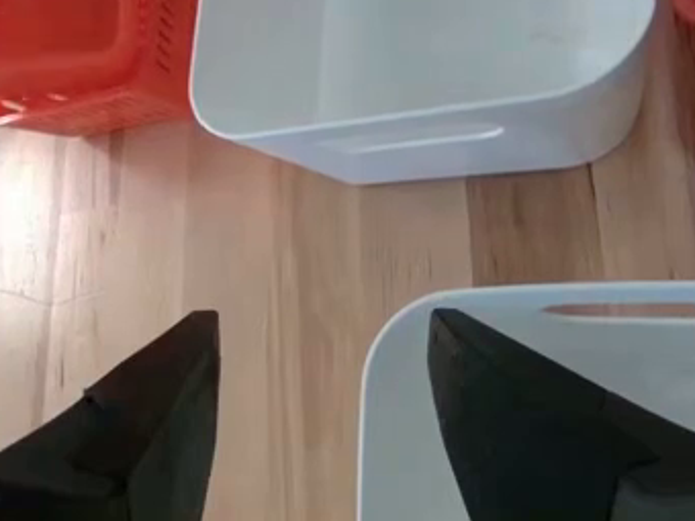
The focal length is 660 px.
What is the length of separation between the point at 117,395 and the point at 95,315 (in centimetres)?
27.5

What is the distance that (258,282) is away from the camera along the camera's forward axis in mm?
290

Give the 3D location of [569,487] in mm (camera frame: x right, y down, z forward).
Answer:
(22, 23, 70)

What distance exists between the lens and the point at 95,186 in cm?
34.4

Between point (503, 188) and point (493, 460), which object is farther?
point (503, 188)

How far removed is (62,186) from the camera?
0.355 metres

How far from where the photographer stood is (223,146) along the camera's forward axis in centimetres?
31.1

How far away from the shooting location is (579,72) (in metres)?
0.248

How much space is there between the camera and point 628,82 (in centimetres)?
18.0

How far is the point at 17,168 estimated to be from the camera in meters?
0.375

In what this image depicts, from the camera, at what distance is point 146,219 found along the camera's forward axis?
0.324 meters

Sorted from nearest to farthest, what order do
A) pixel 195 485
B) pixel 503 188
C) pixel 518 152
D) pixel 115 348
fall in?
pixel 195 485 → pixel 518 152 → pixel 503 188 → pixel 115 348

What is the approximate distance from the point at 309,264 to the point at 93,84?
12.8cm

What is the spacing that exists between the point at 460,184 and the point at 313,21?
10.3 cm

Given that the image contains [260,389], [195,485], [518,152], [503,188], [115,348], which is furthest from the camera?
[115,348]

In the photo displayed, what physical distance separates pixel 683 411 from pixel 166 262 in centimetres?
21.8

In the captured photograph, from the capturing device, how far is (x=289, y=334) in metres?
0.279

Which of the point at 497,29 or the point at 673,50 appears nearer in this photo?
the point at 673,50

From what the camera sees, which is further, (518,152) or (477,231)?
(477,231)

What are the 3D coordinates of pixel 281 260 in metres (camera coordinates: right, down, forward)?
(-0.030, 0.000, 0.287)

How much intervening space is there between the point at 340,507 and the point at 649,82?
0.190 metres

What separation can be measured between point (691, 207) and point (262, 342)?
167 millimetres

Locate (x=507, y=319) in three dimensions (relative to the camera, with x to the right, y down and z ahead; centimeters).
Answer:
(4.2, 1.6, 18.5)
